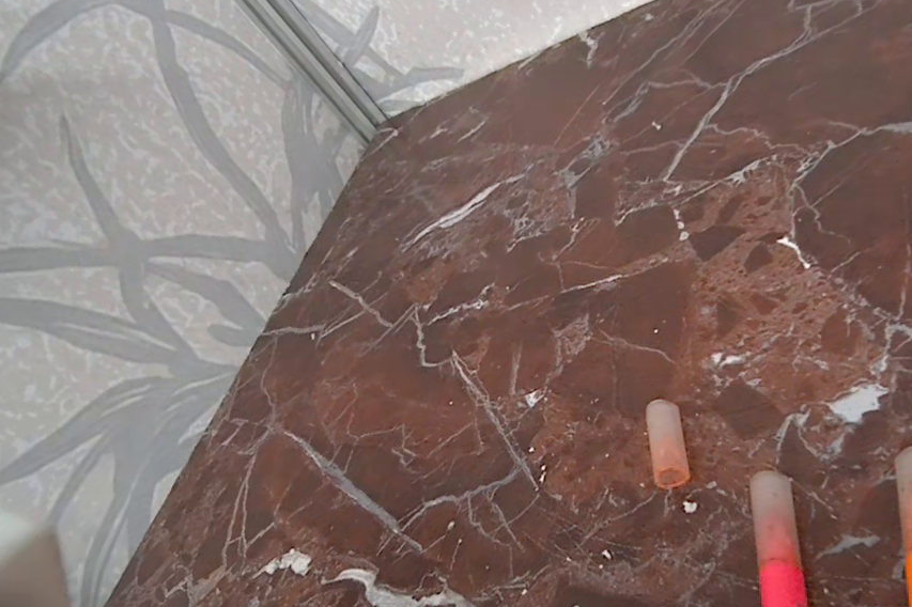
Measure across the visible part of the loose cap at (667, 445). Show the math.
Actual span ≈ 3.9 cm
Edges: (660, 400), (674, 490)
Span in the image = √((674 − 660)² + (490 − 400)²) = 91 px
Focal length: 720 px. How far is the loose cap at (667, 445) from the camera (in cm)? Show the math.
Depth = focal length × actual span / span in the image = 720 × 3.9 / 91 = 30.9 cm
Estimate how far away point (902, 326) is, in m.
0.30
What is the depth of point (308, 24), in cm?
78.1
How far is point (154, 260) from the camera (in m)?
0.68
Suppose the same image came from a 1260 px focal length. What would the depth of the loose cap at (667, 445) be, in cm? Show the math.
Depth = focal length × actual span / span in the image = 1260 × 3.9 / 91 = 54.0 cm
